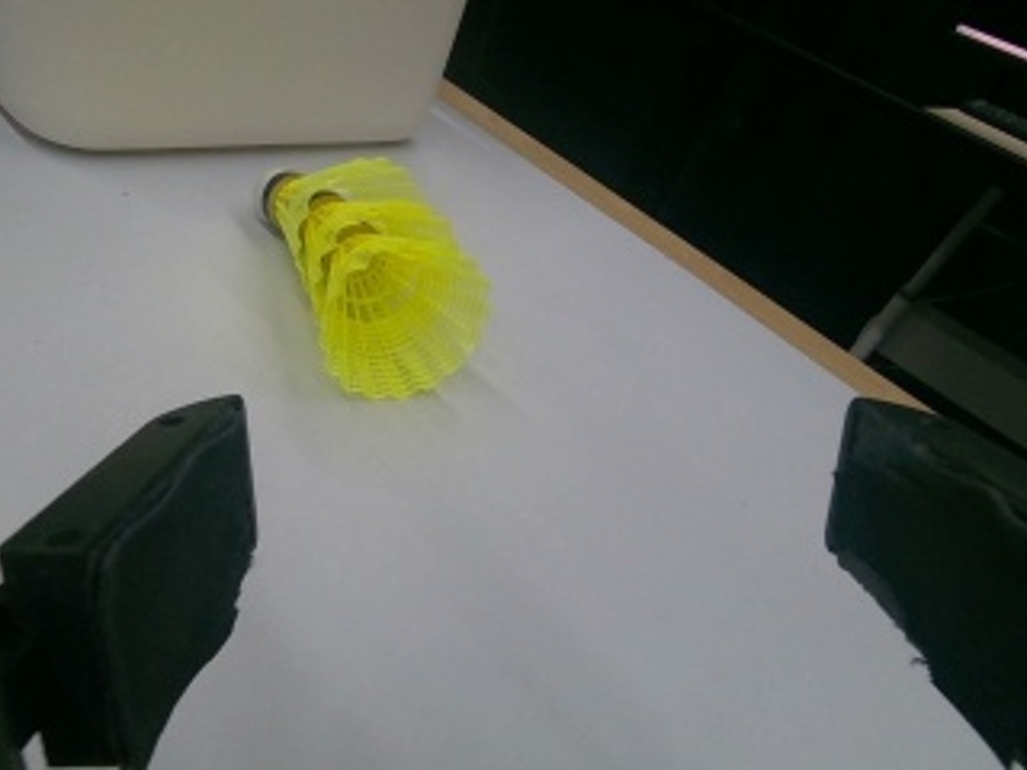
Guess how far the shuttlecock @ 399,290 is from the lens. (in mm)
256 mm
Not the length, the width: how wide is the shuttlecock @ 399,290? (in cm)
5.5 cm
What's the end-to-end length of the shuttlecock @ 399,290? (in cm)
9.6 cm
